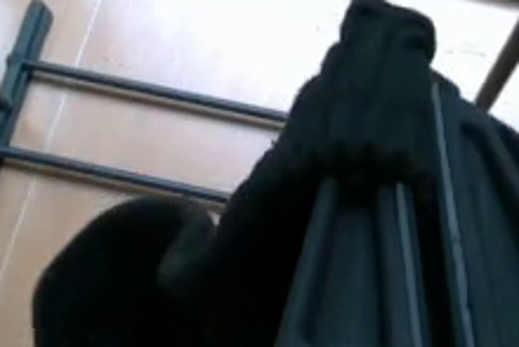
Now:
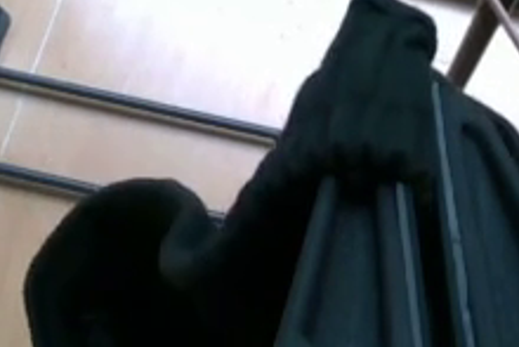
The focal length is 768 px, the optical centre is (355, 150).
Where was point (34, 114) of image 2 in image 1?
[78, 107]
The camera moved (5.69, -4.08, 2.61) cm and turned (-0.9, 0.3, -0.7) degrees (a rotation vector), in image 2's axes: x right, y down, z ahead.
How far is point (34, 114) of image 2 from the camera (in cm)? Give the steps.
Match in image 1: (78, 107)
Lens distortion: small
Without the rotation = (78, 107) rotated by (0.9, -0.3, 0.7) degrees = (74, 91)
Parallax in x = 74 - 34 = 40 px
Pixels from centre = 74 - 355 = -281 px
Depth = (focal length · move right - pixels from centre · move ahead) / parallax = (768 · 5.69 - (-281) · 2.61) / 40 = (4369.92 - (-733.41)) / 40 = 5103.33 / 40 = 127.6 cm
